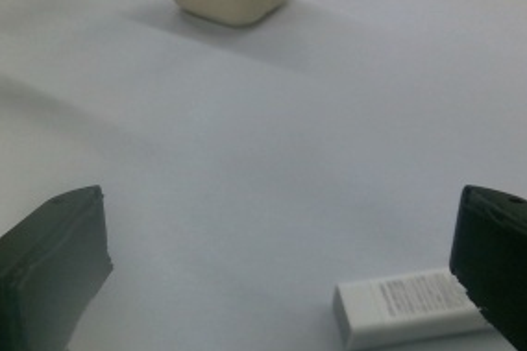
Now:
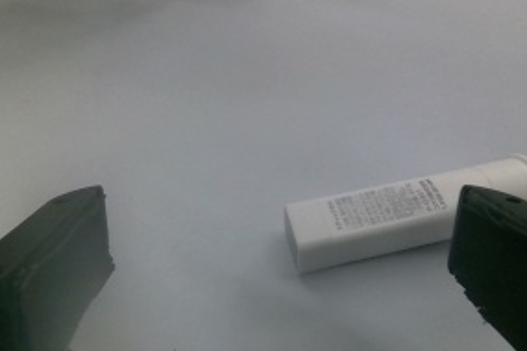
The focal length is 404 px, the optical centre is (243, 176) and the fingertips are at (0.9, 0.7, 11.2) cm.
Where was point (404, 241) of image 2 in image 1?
[454, 327]
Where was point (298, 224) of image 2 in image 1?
[351, 305]
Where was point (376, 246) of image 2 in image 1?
[426, 331]
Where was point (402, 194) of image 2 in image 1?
[452, 283]
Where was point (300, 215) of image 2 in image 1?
[353, 296]
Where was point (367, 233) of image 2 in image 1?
[419, 321]
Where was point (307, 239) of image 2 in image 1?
[361, 322]
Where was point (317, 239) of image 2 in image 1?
[370, 323]
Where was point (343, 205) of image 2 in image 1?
[394, 290]
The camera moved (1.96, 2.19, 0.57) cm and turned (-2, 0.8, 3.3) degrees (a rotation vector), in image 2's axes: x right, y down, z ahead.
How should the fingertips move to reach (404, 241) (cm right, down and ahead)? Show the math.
Same point in image 1: (454, 327)
Lens distortion: small
Corrected for the turn = (454, 327) rotated by (2, -0.8, -3.3) degrees = (452, 298)
Shift in y = 298 − 241 = 57 px
Pixels from centre = 298 − 176 = 122 px
Depth = (focal length × move down − pixels from centre × move ahead) ÷ shift = (404 × 2.19 − 122 × 0.57) ÷ 57 = (884.76 − 69.54) ÷ 57 = 815.22 ÷ 57 = 14.3 cm
Right of the camera = (x − centre x) × depth ÷ focal length = (404 − 243) × 14.3 ÷ 404 = 5.7 cm
Down from the camera = (y − centre y) × depth ÷ focal length = (241 − 176) × 14.3 ÷ 404 = 2.3 cm
Offset = (right, down, depth) − fingertips = (5.7, 2.3, 14.3) − (0.9, 0.7, 11.2) = (4.8, 1.6, 3.1) cm
Between the fingers? no
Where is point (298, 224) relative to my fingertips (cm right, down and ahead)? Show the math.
Same point in image 1: (351, 305)
Lens distortion: small
Corrected for the turn = (351, 305) rotated by (2, -0.8, -3.3) degrees = (351, 283)
Shift in y = 283 − 224 = 59 px
Pixels from centre = 283 − 176 = 107 px
Depth = (focal length × move down − pixels from centre × move ahead) ÷ shift = (404 × 2.19 − 107 × 0.57) ÷ 59 = (884.76 − 60.99) ÷ 59 = 823.77 ÷ 59 = 14.0 cm
Right of the camera = (x − centre x) × depth ÷ focal length = (298 − 243) × 14.0 ÷ 404 = 1.9 cm
Down from the camera = (y − centre y) × depth ÷ focal length = (224 − 176) × 14.0 ÷ 404 = 1.7 cm
Offset = (right, down, depth) − fingertips = (1.9, 1.7, 14.0) − (0.9, 0.7, 11.2) = (1.0, 1.0, 2.8) cm
Between the fingers? no
